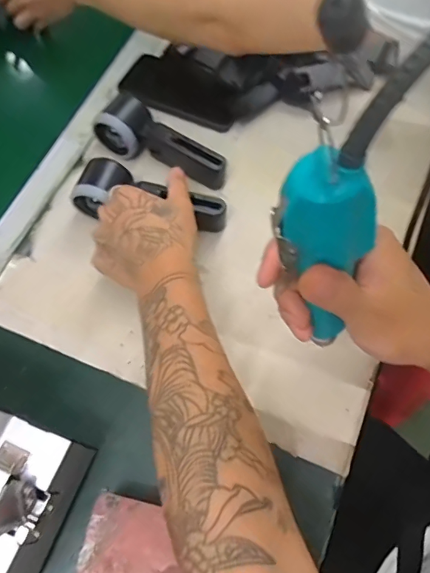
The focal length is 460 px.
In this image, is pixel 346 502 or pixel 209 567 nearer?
pixel 209 567

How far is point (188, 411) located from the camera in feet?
0.974

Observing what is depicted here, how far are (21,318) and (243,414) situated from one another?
0.293 meters

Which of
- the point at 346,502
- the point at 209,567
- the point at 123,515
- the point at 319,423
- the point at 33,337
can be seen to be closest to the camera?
the point at 209,567

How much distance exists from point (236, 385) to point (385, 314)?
114mm

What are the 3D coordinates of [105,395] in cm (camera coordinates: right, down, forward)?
(-10.9, 10.9, 46.0)

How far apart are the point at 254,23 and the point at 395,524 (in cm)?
62.5

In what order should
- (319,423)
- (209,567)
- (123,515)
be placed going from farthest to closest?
(319,423) > (123,515) > (209,567)

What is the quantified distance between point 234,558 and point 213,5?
51.7 centimetres

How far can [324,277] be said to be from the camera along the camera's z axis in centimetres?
23.7

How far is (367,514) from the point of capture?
599 millimetres

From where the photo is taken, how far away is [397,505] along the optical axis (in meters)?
0.594

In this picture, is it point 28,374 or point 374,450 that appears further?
point 374,450

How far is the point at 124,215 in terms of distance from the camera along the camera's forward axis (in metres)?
0.421

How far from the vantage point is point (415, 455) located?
60.6 cm

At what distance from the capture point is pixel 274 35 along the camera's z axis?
497 mm

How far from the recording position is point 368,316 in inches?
10.37

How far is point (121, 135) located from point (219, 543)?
1.449 feet

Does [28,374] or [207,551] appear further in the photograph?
[28,374]

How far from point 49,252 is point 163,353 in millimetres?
253

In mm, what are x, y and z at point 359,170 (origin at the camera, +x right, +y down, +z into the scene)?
(63, -50, 199)

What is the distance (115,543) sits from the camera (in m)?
0.364

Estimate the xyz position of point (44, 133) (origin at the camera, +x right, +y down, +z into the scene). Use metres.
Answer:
(-0.254, -0.227, 0.680)
